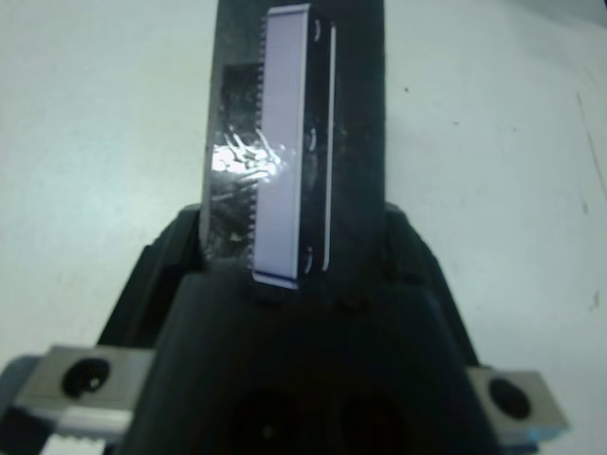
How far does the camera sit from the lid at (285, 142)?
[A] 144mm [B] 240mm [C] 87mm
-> [C]
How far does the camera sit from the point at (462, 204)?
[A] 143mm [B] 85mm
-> [A]
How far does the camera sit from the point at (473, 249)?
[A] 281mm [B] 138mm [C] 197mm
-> [B]
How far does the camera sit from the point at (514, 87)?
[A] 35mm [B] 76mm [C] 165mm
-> [C]
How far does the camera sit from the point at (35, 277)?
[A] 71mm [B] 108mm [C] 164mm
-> [B]
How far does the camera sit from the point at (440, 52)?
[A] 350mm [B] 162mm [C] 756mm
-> [B]
